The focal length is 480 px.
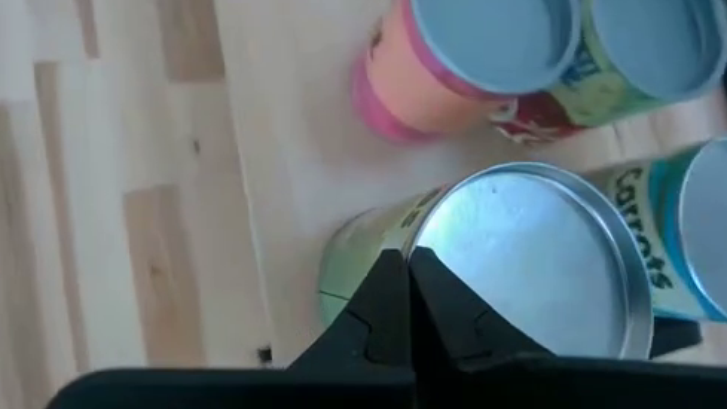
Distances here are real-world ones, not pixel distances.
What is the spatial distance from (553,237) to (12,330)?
0.333 metres

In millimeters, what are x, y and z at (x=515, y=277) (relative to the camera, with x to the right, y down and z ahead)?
(39, 19, 127)

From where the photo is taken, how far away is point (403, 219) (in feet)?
0.453

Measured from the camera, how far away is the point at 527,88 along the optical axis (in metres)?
0.162

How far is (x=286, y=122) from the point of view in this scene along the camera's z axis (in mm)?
223

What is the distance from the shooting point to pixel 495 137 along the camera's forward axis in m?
0.254

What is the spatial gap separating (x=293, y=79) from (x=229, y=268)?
17.1 centimetres

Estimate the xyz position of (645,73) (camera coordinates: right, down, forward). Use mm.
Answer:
(106, -49, 181)

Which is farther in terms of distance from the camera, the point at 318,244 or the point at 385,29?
the point at 318,244

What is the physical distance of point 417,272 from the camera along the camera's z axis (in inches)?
3.59

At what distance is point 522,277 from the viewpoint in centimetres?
12.8

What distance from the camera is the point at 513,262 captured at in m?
0.128

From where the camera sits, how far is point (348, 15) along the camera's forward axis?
23.7 cm

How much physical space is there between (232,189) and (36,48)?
0.166 meters

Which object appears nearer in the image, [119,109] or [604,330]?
[604,330]

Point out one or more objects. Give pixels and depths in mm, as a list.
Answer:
- orange-pink can [485,9]: 167 mm

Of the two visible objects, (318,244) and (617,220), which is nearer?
(617,220)

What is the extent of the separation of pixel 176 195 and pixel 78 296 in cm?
9.1
